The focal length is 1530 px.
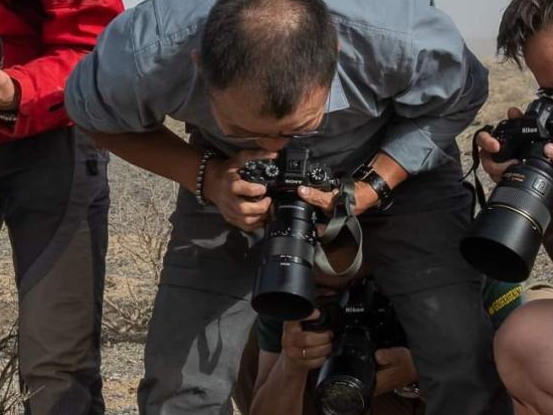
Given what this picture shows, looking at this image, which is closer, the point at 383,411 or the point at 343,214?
the point at 343,214

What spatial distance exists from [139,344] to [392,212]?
3.70m

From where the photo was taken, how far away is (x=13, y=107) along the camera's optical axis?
12.0ft

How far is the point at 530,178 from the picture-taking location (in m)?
3.31

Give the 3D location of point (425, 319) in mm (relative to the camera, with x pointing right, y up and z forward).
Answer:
(344, -261, 3596)

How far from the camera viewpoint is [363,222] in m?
3.65

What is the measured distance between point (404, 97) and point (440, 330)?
55cm

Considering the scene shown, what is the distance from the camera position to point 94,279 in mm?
3818

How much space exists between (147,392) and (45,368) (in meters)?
0.30

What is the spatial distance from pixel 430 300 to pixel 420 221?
19cm

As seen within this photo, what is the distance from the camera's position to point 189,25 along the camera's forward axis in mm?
3403

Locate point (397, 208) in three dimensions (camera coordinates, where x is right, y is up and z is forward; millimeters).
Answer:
(283, -2, 3639)

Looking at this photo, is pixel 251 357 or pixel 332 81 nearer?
pixel 332 81

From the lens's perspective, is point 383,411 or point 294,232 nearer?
point 294,232

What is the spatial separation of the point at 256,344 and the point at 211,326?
2.05ft

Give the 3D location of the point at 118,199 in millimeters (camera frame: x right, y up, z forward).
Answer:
(-1313, 66, 12729)

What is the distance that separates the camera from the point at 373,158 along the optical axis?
358 cm

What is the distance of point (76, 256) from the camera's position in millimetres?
3793

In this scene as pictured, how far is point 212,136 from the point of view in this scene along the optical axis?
11.8ft

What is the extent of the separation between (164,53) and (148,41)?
0.05 meters

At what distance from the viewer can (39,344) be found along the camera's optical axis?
3.77 m
